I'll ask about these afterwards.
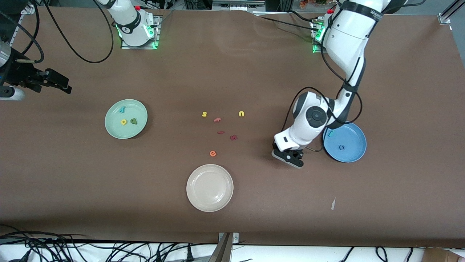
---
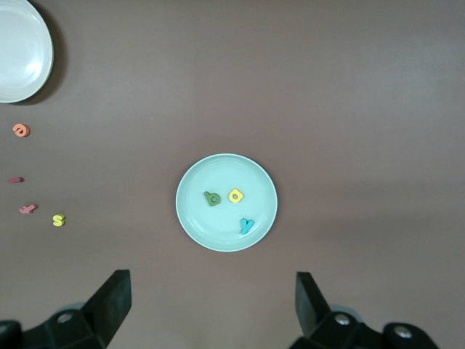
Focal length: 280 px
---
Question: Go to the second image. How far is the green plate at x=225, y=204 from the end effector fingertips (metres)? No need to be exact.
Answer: 0.41

